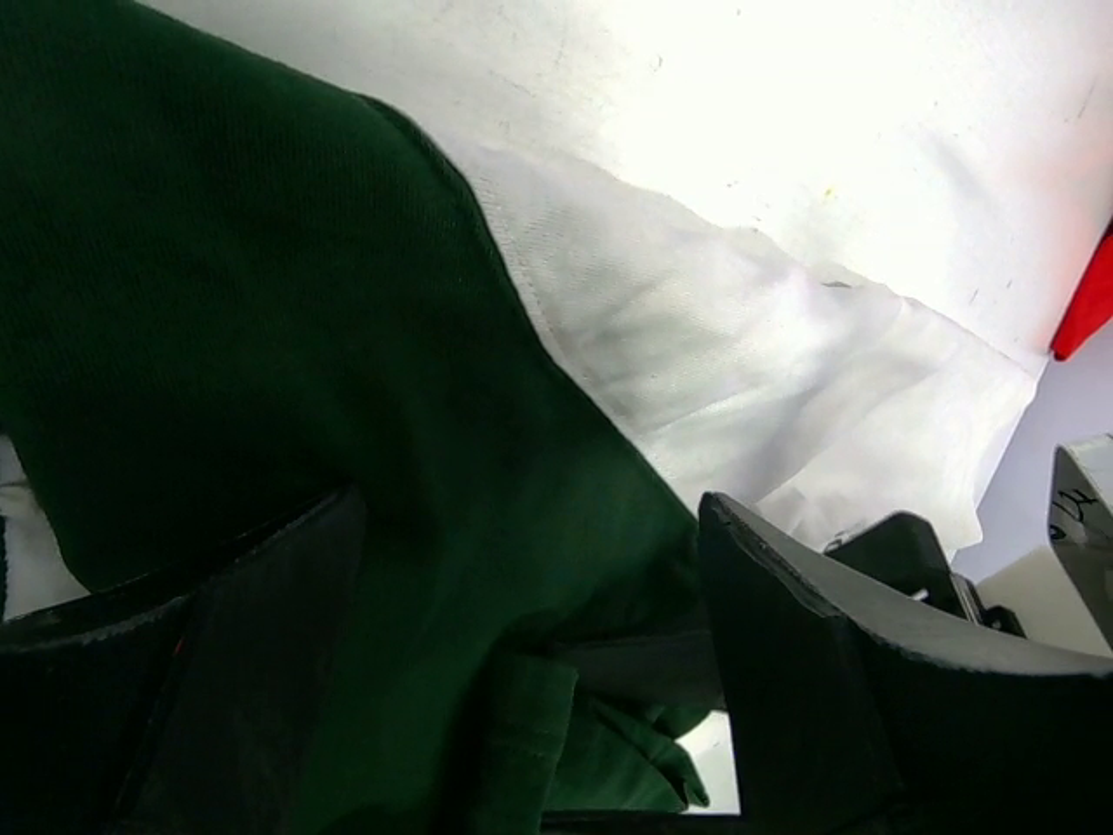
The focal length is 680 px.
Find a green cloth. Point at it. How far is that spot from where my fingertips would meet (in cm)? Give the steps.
Where the fingertips would meet: pixel (526, 503), depth ≈ 14.9 cm
Green cloth: pixel (261, 312), depth ≈ 11.5 cm
Forward = object depth − fingertip depth = 11.5 − 14.9 = -3.4 cm
Right of the fingertips ≈ -4.3 cm
Down from the fingertips ≈ -3.6 cm
Total distance = √(forward² + right² + down²) = √((-3.4)² + (-4.3)² + (-3.6)²) = 6.6 cm
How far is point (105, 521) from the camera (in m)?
0.113
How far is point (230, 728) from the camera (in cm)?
9.2
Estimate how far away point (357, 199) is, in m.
0.114
